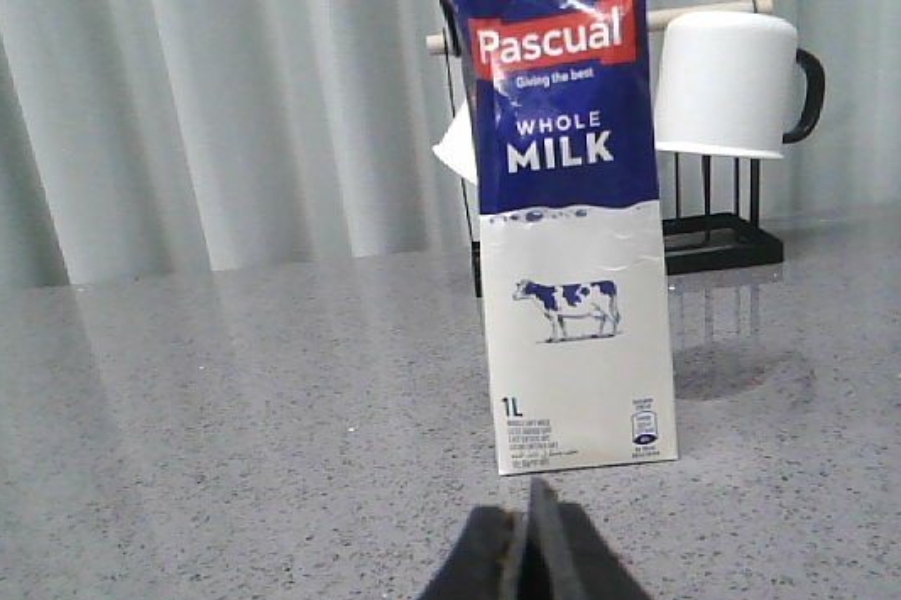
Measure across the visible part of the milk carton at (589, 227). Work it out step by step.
Real size ≈ 6.5 cm
Endpoints: (480, 237), (660, 222)
Apparent size = √((660 - 480)² + (237 - 222)²) = 181 px
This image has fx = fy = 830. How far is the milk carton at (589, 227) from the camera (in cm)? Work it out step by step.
Distance = focal length · real size / apparent size = 830 · 6.5 / 181 = 29.8 cm
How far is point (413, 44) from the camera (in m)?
0.733
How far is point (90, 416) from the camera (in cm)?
45.5
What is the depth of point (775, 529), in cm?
28.6
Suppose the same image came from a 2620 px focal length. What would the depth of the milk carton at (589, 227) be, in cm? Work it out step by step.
Distance = focal length · real size / apparent size = 2620 · 6.5 / 181 = 94.1 cm
